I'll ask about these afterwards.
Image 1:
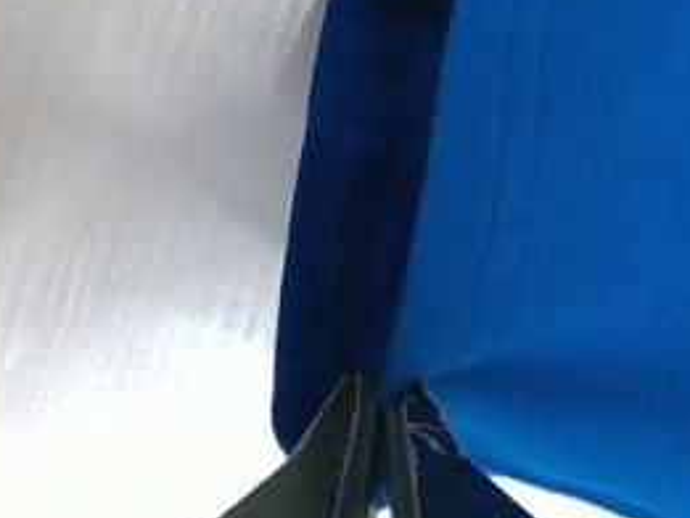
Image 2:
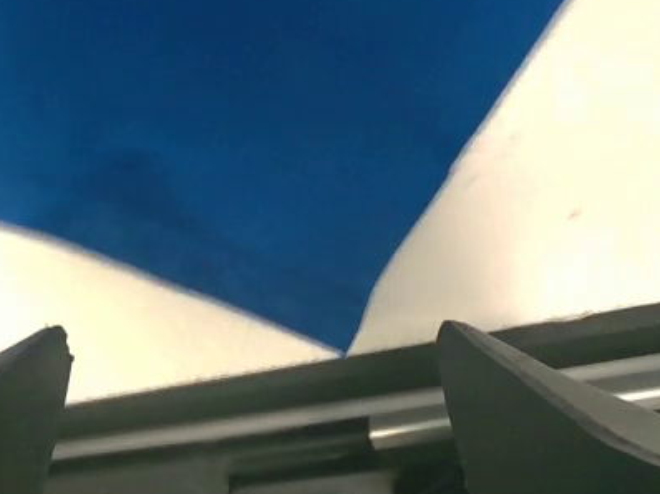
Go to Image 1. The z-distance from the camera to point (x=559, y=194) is 19.7 centimetres.
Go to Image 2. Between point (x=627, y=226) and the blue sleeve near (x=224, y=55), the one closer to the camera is the blue sleeve near (x=224, y=55).
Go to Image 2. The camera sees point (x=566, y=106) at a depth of 19.2 centimetres.
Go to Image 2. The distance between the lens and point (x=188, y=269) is 21.1 centimetres.
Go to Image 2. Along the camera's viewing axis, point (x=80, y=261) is 21.8 centimetres out.
